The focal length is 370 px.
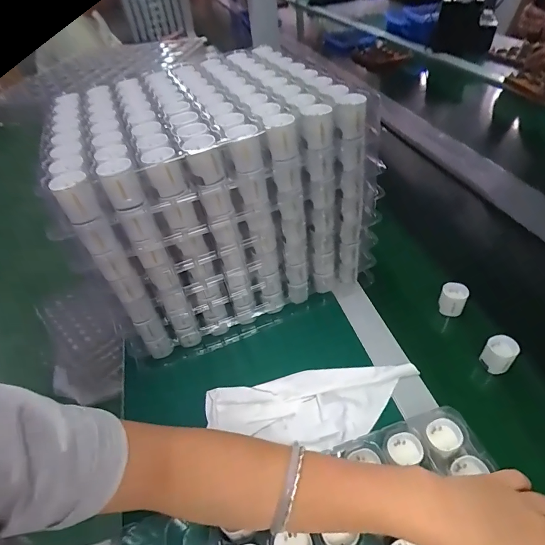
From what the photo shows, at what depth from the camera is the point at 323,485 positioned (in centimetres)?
27.1

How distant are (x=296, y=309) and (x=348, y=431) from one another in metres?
0.175

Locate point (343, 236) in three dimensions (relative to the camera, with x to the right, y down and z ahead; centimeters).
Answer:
(9.1, -4.7, 47.5)

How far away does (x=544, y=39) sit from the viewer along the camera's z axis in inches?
40.88

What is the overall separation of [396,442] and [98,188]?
356 mm

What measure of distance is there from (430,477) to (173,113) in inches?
16.34

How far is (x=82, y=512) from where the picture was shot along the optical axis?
0.259 metres

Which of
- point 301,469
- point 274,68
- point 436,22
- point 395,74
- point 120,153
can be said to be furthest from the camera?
point 395,74

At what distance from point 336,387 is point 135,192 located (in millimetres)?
291

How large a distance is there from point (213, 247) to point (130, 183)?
105 millimetres

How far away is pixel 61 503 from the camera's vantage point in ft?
0.794

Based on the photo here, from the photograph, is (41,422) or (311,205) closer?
(41,422)

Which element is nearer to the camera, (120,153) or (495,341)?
(120,153)

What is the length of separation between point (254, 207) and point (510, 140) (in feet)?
4.011

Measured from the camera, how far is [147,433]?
314 mm

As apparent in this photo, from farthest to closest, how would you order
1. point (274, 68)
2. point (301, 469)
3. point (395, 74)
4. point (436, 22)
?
point (395, 74)
point (436, 22)
point (274, 68)
point (301, 469)

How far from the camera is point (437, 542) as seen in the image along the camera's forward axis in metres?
0.240

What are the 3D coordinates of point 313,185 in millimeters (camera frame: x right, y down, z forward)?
(45, -96, 405)

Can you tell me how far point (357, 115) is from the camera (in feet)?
1.219

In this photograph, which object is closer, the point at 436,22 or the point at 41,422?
the point at 41,422

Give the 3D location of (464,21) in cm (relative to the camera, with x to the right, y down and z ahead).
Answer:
(58.3, -76.0, 111.1)

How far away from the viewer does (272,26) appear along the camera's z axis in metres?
0.689

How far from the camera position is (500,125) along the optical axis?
1.183 m
